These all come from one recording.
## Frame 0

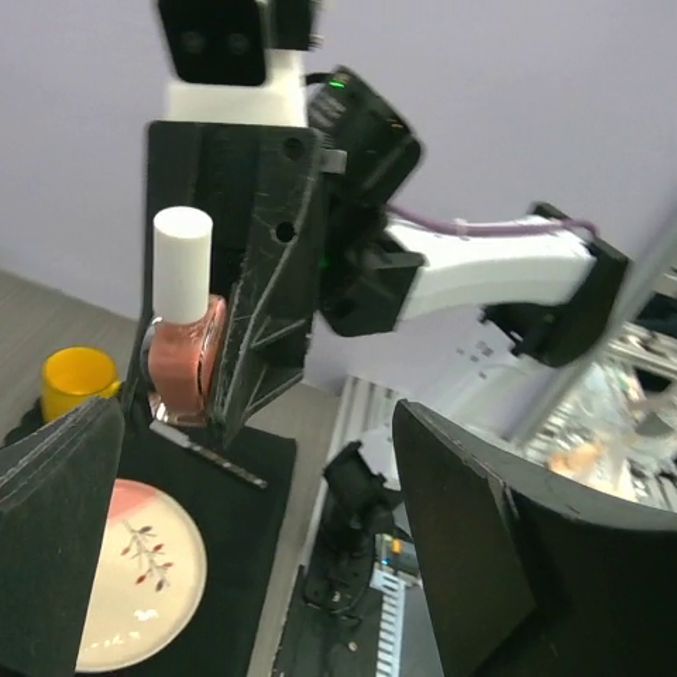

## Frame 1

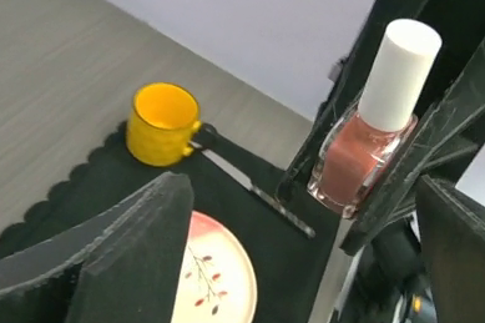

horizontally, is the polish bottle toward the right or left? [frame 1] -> Right
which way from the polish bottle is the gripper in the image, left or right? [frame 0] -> Right
